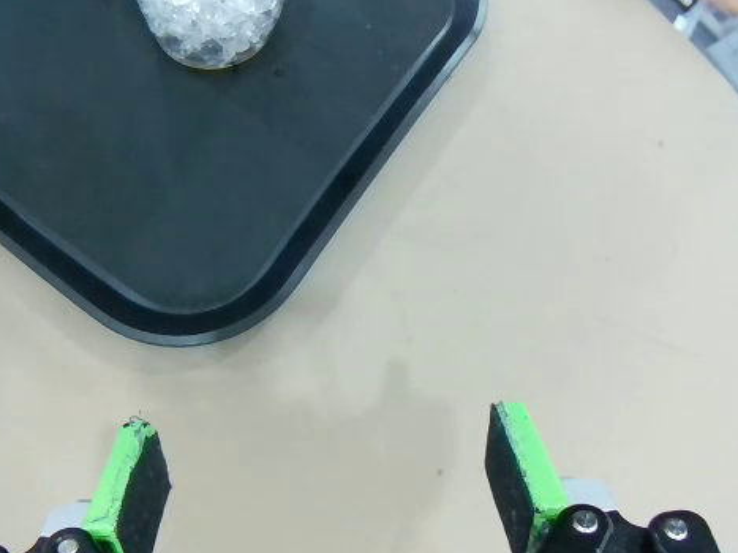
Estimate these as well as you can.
So how far away from us is the spot at column 525, row 474 in this picture (meters)? Number only.
0.107

Estimate the camera's range to the spot at column 497, row 204. (in meters) Number only.
0.276

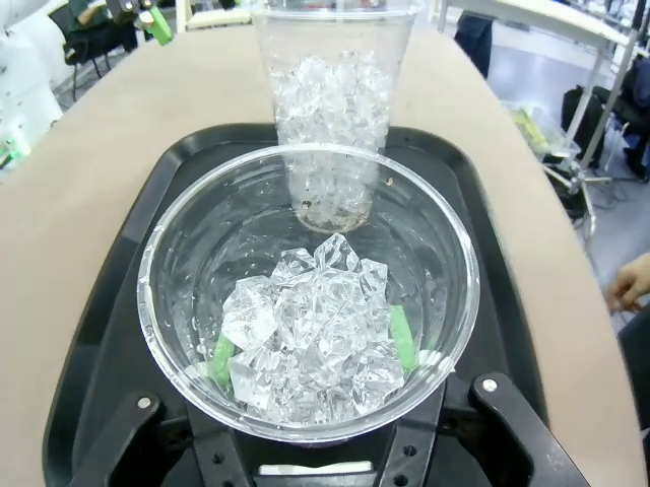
So how far away from us is the spot at column 516, row 247 in this picture (meters)? Number only.
0.250

Estimate the camera's range to the spot at column 159, row 114. (in meters) Number only.
0.381

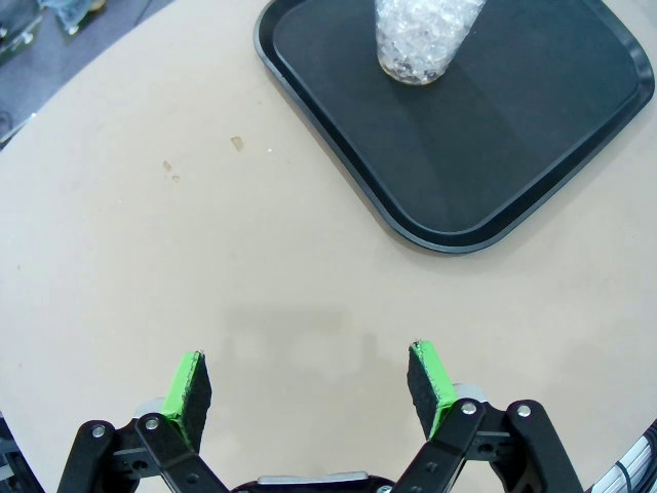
So how far away from us is the spot at column 148, row 395 in this picture (meters)? Number only.
0.250

Estimate the camera's range to the spot at column 627, row 378. (in meters) Number only.
0.218

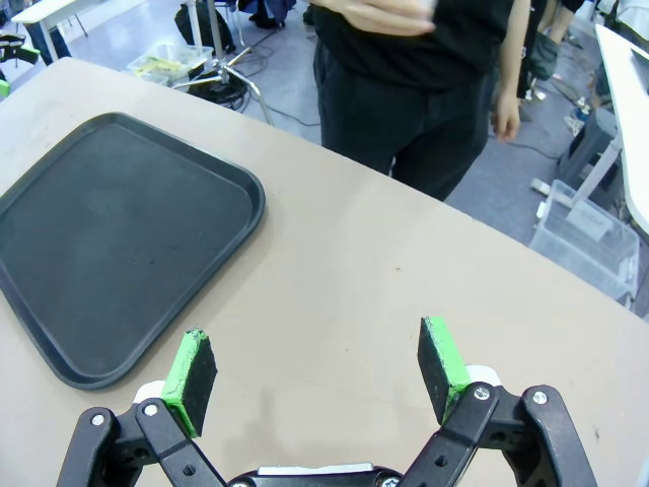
So how far away from us is the spot at column 378, row 326 in this picture (meters)? Number only.
0.281

Estimate the camera's range to the spot at column 638, row 212. (in meters) Number only.
0.416

